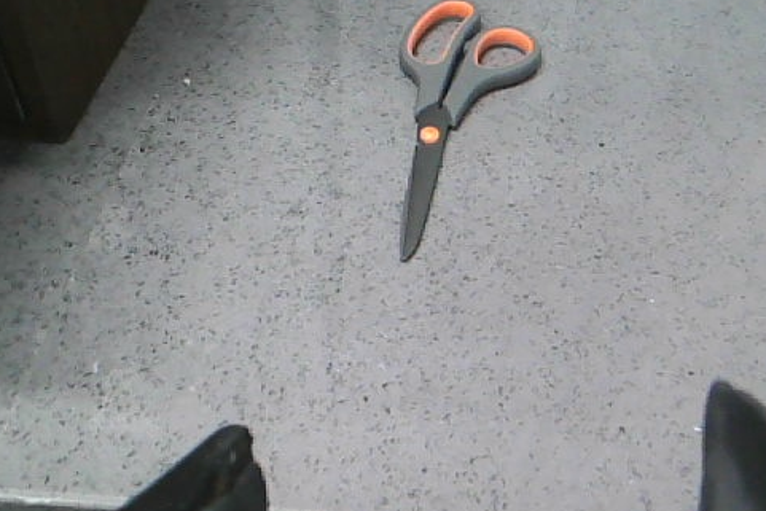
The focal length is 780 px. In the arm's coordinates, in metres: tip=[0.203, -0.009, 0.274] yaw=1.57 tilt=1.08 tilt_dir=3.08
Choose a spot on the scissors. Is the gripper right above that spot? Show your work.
Scissors: at (454, 80)
Going straight down, the gripper lands: below the image
Offset right in the image ≈ 0.003 m
Offset up in the image ≈ 0.312 m
Image right, in the arm's axes = (cos(yaw), sin(yaw)) = (cos(1.57), sin(1.57)) = (0.001, 1.000)
Image up, in the arm's axes = (-sin(yaw), cos(yaw)) = (-1.000, 0.001)
Move = offset right × image right + offset up × image up = 0.003 × (0.001, 1.000) + 0.312 × (-1.000, 0.001) = (-0.312, 0.003) m
Goal = tip + move = (0.203, -0.009) + (-0.312, 0.003) = (-0.109, -0.006) m
Length of the move = √((-0.312)² + 0.003²) = 0.312 m
Lined up (within 0.02 m)? 0.312 ≥ 0.02, so no
